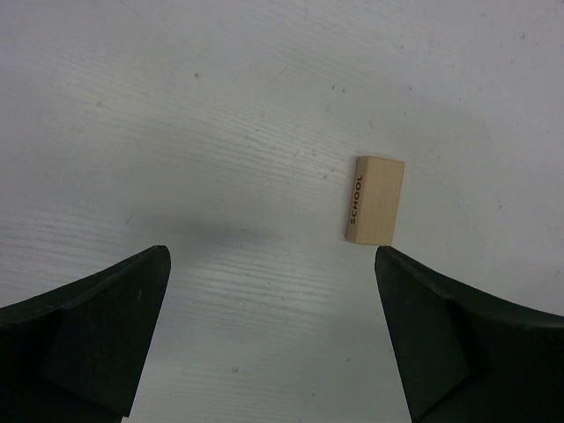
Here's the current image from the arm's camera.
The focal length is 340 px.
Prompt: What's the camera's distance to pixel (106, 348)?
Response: 9.8 cm

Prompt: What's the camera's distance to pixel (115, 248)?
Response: 19.6 cm

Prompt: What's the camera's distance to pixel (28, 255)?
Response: 18.3 cm

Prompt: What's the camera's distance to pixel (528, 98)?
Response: 27.7 cm

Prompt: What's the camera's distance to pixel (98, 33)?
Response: 18.1 cm

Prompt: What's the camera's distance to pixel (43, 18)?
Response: 17.3 cm

